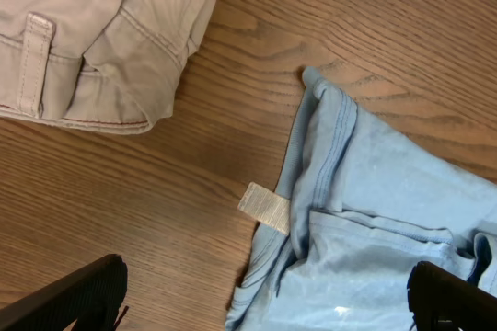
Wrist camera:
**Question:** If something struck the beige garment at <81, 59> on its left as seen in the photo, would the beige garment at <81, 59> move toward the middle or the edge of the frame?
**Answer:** The middle.

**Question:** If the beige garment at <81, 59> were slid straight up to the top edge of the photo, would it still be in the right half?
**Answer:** No.

